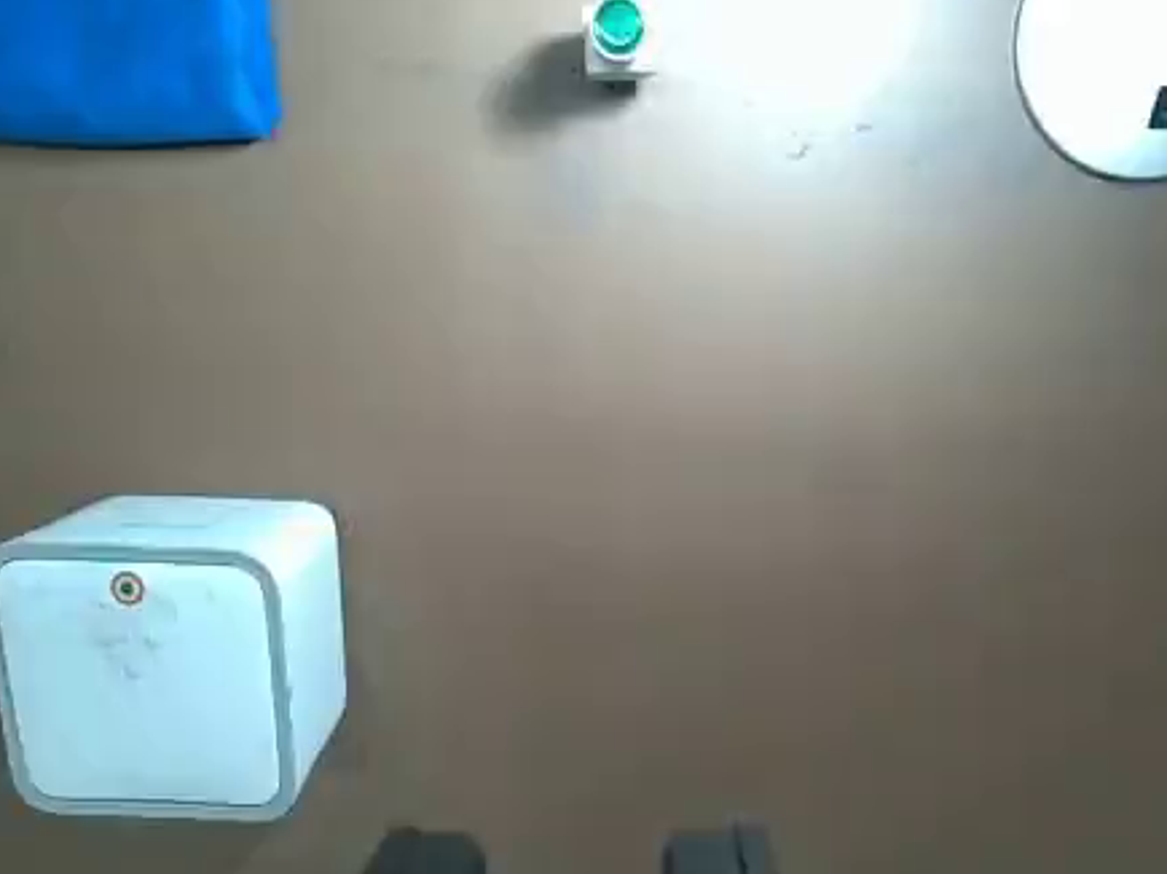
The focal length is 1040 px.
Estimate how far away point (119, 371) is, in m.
0.59
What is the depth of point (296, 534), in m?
0.55
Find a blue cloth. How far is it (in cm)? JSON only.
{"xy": [68, 6], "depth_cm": 50.6}
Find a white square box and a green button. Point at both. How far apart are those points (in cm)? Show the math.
White square box: pixel (167, 655), depth ≈ 51.1 cm
Green button: pixel (618, 30), depth ≈ 46.4 cm
Gap across the image ≈ 36.3 cm
Depth gap = 51.1 - 46.4 = 4.7 cm
Distance = √(gap across the image² + depth gap²) = √(36.3² + 4.7²) = 36.6 cm
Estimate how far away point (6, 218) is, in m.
0.56
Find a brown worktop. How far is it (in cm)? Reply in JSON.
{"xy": [849, 564], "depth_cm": 61.6}
